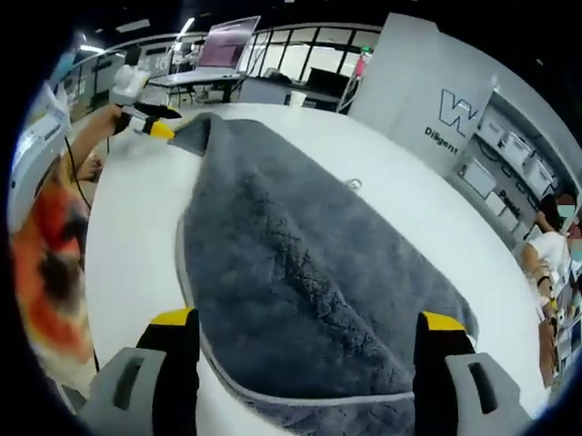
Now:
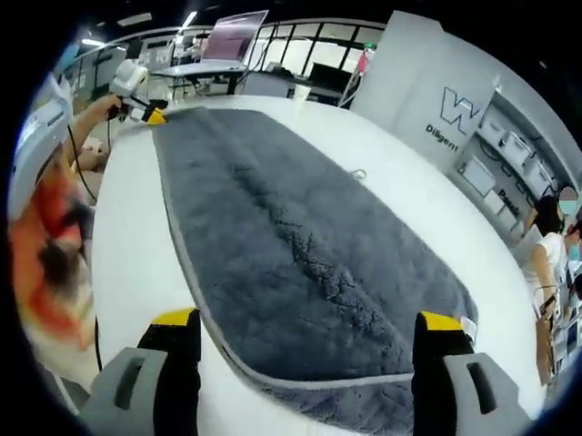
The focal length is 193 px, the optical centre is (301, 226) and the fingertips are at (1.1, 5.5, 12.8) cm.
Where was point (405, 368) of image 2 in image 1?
[397, 388]
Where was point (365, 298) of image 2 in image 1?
[357, 319]
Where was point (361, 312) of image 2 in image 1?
[353, 332]
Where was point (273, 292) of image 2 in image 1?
[263, 307]
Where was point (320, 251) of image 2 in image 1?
[315, 266]
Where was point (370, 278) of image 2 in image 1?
[364, 297]
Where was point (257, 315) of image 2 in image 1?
[246, 329]
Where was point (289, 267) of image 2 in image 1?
[281, 282]
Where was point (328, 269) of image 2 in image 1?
[322, 285]
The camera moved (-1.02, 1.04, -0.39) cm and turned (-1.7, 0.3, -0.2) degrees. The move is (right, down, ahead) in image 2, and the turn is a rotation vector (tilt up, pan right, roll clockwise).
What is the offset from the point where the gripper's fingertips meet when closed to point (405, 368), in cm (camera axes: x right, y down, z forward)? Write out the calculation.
Same point in image 1: (397, 388)
Lens distortion: noticeable, but triangulation still works here
Corrected for the turn = (397, 388) rotated by (1.7, -0.3, 0.2) degrees = (393, 378)
Shift in x = 393 - 405 = -12 px
Pixels from centre = 393 - 301 = 92 px
Depth = (focal length * move right - pixels from centre * move ahead) / shift = (193 * (-1.02) - 92 * (-0.39)) / (-12) = (-196.86 - (-35.88)) / (-12) = -160.98 / (-12) = 13.4 cm
Right of the camera ~ 10.5 cm
Down from the camera ~ 14.5 cm
Offset = (right, down, depth) - fingertips = (10.5, 14.5, 13.4) - (1.1, 5.5, 12.8) = (9.4, 9.0, 0.6) cm
Between the fingers? no
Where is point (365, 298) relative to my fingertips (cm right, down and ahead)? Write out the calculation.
Same point in image 1: (357, 319)
Lens distortion: noticeable, but triangulation still works here
Corrected for the turn = (357, 319) rotated by (1.7, -0.3, 0.2) degrees = (355, 312)
Shift in y = 312 - 298 = 14 px
Pixels from centre = 312 - 226 = 86 px
Depth = (focal length * move down - pixels from centre * move ahead) / shift = (193 * 1.04 - 86 * (-0.39)) / 14 = (200.72 - (-33.54)) / 14 = 234.26 / 14 = 16.7 cm
Right of the camera ~ 6.0 cm
Down from the camera ~ 6.9 cm
Offset = (right, down, depth) - fingertips = (6.0, 6.9, 16.7) - (1.1, 5.5, 12.8) = (4.9, 1.4, 3.9) cm
Between the fingers? no
